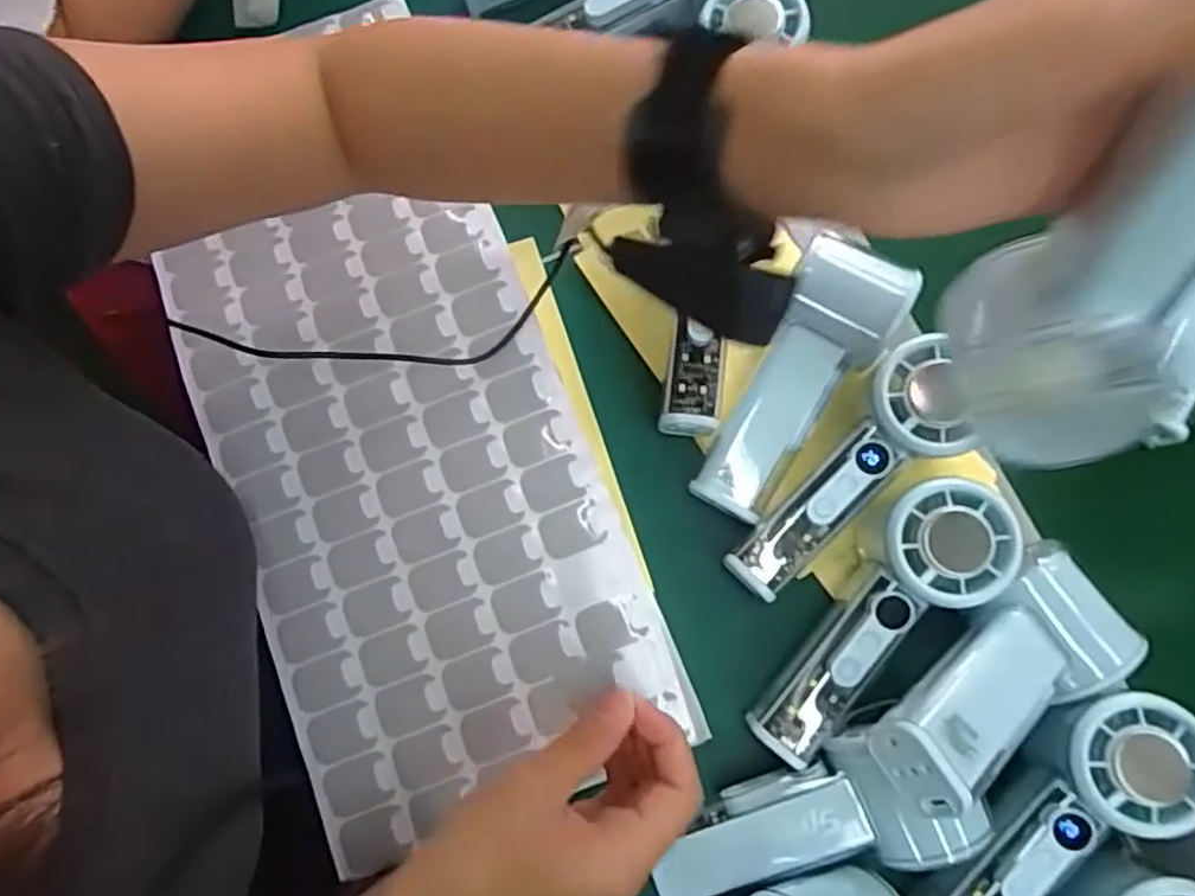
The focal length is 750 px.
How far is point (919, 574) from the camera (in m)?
0.34
